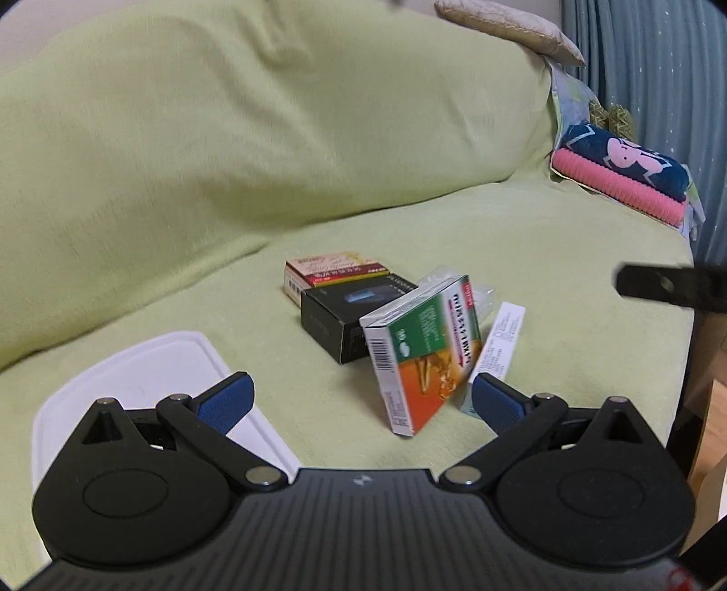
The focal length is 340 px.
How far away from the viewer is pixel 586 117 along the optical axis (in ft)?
3.026

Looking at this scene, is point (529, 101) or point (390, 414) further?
point (529, 101)

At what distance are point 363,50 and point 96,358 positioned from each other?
0.616 m

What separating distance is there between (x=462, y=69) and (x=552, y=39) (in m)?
0.438

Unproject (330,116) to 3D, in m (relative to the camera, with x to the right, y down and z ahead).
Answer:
(-0.054, -0.292, 0.507)

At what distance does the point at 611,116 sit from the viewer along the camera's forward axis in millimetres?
1022

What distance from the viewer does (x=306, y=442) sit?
9.13 inches

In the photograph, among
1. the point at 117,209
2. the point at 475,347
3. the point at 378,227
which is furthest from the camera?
the point at 378,227

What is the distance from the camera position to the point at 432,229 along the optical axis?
0.551 meters

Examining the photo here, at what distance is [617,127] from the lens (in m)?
1.003

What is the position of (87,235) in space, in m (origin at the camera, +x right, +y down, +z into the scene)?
(-0.360, -0.077, 0.335)

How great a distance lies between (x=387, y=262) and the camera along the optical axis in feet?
1.516

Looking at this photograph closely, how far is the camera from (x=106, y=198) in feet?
1.110

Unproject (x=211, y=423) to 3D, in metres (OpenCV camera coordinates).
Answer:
(-0.050, 0.043, 0.099)

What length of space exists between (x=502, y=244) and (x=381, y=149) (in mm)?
273

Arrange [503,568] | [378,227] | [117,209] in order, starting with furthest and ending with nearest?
[378,227] > [117,209] > [503,568]

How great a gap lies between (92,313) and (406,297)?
0.422 m

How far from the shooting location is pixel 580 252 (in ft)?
1.508

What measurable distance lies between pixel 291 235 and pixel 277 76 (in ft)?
0.883

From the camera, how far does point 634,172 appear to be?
749 millimetres

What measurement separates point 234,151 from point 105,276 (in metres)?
0.254

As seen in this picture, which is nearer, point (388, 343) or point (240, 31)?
point (388, 343)

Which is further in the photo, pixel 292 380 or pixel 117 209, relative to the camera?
pixel 117 209
